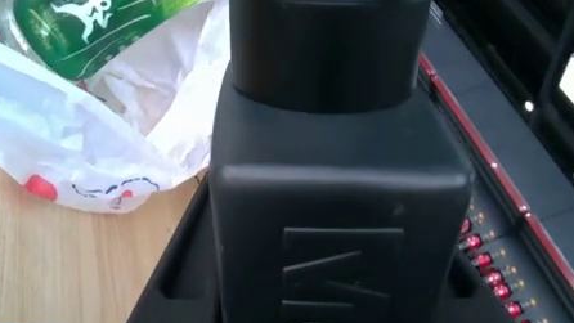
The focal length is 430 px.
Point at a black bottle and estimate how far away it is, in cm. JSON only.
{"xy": [341, 174], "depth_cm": 5.4}
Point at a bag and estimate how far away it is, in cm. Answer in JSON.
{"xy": [101, 142], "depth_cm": 25.4}
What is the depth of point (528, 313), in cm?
181.3
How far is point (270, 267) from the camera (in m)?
0.06
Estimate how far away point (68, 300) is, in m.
0.24
